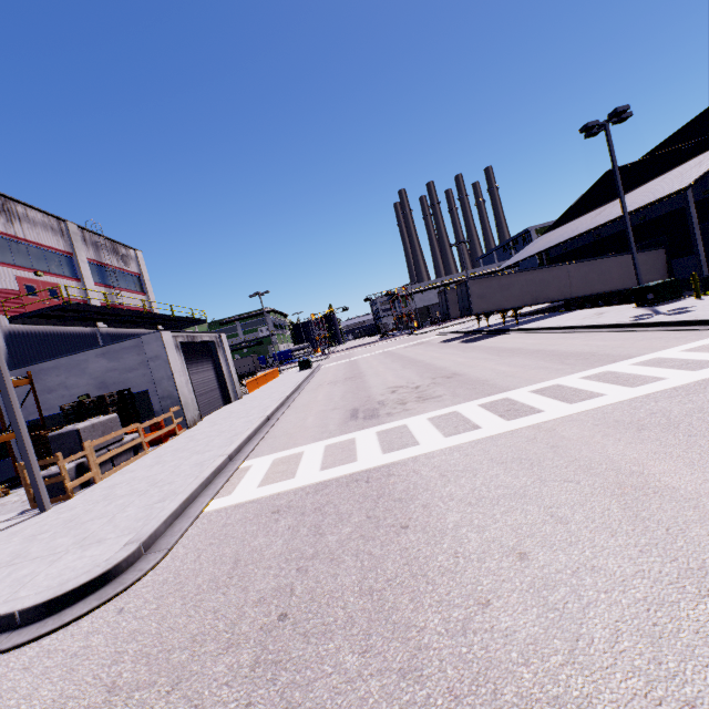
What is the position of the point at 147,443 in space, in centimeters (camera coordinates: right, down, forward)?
(-851, 368, 1461)

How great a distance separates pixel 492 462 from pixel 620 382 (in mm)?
4664

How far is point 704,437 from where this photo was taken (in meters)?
5.01

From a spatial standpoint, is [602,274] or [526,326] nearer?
[526,326]

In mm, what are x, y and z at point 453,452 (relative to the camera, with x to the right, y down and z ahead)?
(1892, 1871, 6766)

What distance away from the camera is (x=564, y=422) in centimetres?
680

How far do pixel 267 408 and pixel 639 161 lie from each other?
3289 centimetres

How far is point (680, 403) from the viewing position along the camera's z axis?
6285 mm

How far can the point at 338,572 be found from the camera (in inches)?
164

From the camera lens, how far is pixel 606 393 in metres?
7.77

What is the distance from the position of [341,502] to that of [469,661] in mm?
3383

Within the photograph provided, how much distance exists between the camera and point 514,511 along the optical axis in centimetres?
445

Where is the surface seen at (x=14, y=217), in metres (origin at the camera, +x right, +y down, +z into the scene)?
(-19.52, -7.86, 20.38)

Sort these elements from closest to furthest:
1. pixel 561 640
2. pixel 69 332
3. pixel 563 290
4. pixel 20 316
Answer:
1. pixel 561 640
2. pixel 20 316
3. pixel 69 332
4. pixel 563 290

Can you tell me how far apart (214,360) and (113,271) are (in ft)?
41.1

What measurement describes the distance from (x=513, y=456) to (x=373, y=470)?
8.35 ft

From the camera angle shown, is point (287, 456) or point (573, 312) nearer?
point (287, 456)

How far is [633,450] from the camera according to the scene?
515 centimetres

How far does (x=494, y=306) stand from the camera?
87.9 feet

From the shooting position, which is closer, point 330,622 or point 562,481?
point 330,622

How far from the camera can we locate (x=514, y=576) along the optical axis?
3.43 meters

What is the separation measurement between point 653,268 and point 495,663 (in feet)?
111

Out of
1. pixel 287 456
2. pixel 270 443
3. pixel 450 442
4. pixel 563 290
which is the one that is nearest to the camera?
pixel 450 442
